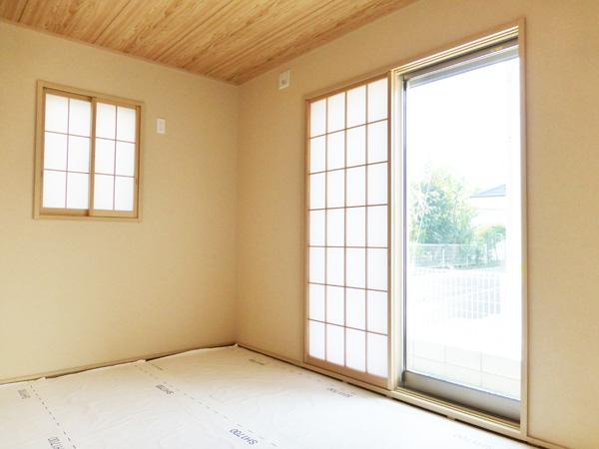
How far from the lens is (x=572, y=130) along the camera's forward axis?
2389mm

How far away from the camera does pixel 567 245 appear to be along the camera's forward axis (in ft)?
7.86

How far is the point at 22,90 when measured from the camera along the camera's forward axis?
140 inches

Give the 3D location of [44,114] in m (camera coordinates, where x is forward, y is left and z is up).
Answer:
(3.67, 2.11, 0.91)

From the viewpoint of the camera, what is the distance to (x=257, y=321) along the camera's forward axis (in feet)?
14.9

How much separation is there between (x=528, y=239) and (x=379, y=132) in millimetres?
1360

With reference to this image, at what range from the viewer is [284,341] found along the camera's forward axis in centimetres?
420

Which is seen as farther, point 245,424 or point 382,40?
point 382,40

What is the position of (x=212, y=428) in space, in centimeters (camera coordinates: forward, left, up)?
(265, 52, -122)

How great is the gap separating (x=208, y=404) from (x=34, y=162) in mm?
2385

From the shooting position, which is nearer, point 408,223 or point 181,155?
point 408,223

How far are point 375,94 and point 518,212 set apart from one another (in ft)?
4.47

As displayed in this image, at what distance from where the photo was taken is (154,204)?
427 cm

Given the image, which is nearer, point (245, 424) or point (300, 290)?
point (245, 424)

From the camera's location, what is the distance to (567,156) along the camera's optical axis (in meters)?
2.40

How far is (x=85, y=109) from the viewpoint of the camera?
3914 mm

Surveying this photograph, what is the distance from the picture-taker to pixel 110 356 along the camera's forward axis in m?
3.96

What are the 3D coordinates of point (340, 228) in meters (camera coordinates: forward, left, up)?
(3.71, -0.35, -0.04)

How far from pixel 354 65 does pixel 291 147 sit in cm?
98

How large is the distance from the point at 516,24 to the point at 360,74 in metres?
1.21

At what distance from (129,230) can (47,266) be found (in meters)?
0.74

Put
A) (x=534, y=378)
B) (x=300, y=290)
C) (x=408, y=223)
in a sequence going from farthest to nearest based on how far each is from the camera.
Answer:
1. (x=300, y=290)
2. (x=408, y=223)
3. (x=534, y=378)

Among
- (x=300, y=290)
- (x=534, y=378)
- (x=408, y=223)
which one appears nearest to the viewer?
(x=534, y=378)
